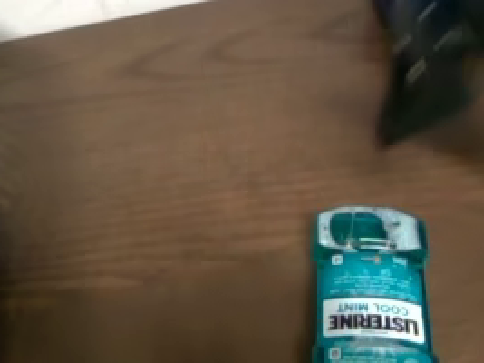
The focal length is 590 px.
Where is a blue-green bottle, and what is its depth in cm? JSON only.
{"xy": [376, 362], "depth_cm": 32.5}
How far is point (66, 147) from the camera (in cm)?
53.6
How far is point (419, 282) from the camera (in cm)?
36.8
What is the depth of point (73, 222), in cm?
47.4
